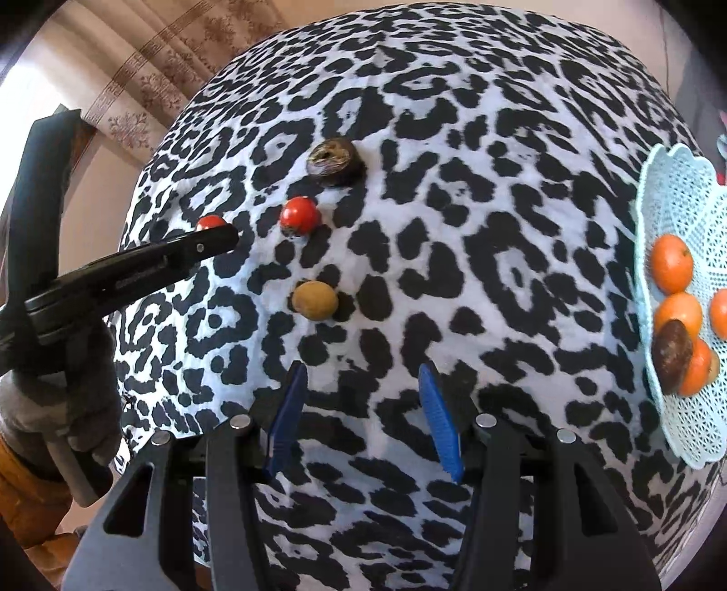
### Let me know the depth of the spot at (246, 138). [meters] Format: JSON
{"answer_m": 0.244}

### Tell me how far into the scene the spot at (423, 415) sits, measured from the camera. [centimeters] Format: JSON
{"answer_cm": 15.0}

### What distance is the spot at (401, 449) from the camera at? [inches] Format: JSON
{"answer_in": 5.8}

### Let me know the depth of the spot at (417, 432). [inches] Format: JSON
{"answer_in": 5.9}

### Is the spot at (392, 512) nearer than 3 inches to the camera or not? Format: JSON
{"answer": false}

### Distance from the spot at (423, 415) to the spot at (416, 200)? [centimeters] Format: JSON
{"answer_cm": 13.7}

